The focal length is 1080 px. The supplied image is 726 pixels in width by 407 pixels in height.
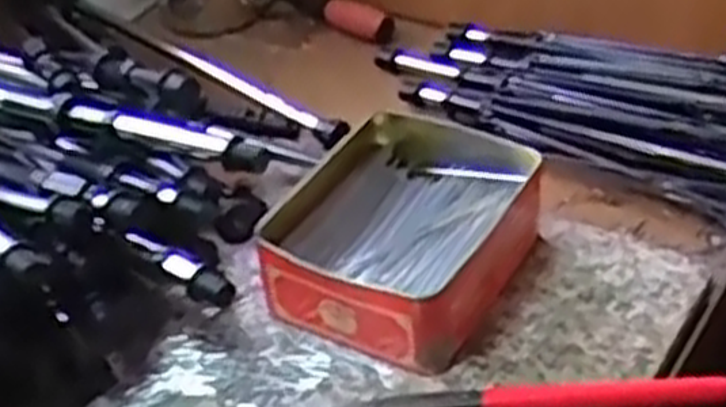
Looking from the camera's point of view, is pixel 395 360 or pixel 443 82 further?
pixel 443 82

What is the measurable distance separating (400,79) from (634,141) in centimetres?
17.7

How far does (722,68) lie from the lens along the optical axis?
618mm

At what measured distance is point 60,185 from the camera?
46.8 cm

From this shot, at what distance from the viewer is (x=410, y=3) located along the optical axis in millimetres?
788

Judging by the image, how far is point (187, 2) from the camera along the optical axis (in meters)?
0.771

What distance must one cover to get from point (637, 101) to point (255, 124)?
0.215 meters

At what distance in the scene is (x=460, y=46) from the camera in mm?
725

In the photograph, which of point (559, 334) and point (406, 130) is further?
point (406, 130)

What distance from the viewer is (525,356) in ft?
1.592

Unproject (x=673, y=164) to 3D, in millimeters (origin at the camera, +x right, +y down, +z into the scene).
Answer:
(164, -20, 567)

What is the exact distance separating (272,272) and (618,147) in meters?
0.217

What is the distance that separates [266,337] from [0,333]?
0.120m

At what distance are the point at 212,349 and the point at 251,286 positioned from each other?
0.044 metres

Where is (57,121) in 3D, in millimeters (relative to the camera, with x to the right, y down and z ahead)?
(-143, -38, 512)

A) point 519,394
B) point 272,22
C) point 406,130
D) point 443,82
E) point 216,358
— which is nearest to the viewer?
point 519,394

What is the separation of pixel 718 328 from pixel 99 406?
1160 millimetres

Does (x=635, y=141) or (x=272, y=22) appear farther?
(x=272, y=22)

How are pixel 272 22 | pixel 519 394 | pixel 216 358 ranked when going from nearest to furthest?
1. pixel 519 394
2. pixel 216 358
3. pixel 272 22

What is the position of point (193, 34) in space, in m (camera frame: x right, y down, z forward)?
(-0.122, -0.121, 0.784)

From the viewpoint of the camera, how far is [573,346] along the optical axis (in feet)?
1.602

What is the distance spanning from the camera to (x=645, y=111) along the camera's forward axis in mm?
600

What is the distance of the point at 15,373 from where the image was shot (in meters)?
0.455
